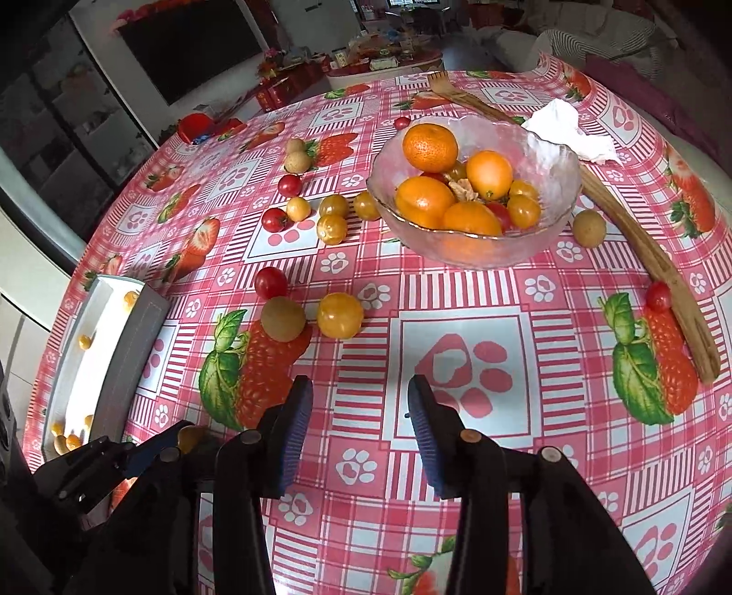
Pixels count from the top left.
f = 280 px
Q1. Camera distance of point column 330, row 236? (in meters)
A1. Roughly 0.183 meters from the viewpoint.

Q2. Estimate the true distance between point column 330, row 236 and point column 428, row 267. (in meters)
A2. It's about 0.068 meters.

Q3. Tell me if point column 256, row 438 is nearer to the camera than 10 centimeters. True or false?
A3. true

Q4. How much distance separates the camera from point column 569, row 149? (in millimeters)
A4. Depth: 108 millimeters.

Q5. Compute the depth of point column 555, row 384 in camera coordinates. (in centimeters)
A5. I'd estimate 10.9 centimeters.

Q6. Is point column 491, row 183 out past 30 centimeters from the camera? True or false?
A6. false

